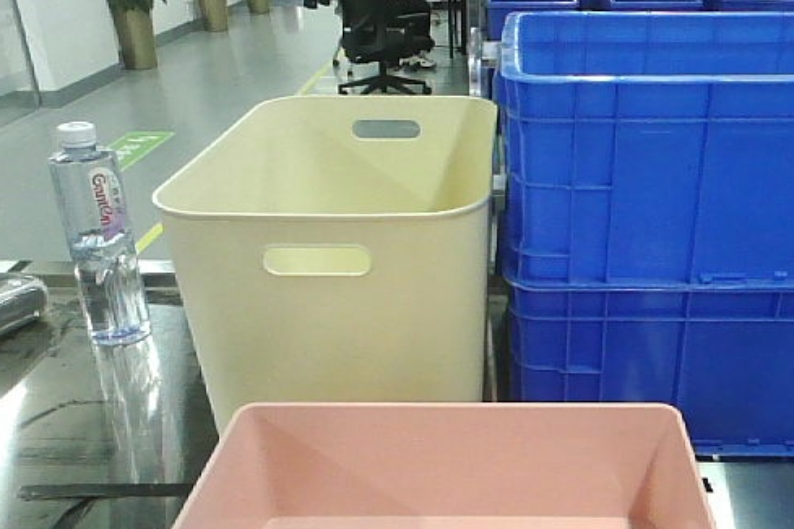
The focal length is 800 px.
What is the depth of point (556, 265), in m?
0.616
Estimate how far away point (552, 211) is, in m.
0.596
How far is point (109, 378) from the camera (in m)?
0.810
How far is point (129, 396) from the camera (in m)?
0.783
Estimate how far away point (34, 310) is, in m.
0.883
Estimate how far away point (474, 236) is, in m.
0.596
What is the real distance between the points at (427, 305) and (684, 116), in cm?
23.2
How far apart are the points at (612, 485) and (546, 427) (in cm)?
7.3
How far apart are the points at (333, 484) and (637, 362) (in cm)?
25.8
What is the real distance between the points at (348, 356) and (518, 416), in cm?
14.3
